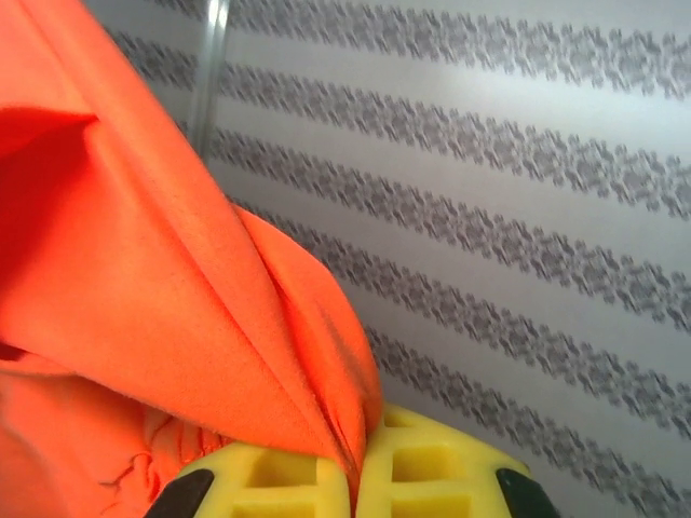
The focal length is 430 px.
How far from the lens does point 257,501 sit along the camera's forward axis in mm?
58

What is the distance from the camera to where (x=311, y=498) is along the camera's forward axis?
0.190 ft

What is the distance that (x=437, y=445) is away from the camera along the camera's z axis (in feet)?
0.232

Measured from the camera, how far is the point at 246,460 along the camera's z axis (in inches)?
2.63

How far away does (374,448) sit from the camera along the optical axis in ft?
0.229
